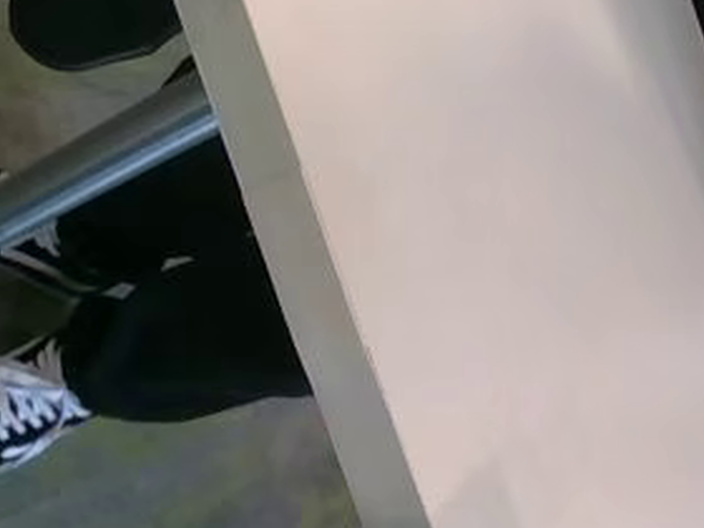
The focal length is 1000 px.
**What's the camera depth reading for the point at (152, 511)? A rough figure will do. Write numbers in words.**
Forty-five inches

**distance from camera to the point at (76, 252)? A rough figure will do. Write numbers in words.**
Forty-one inches

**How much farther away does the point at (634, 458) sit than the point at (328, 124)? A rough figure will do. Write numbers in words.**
Three inches

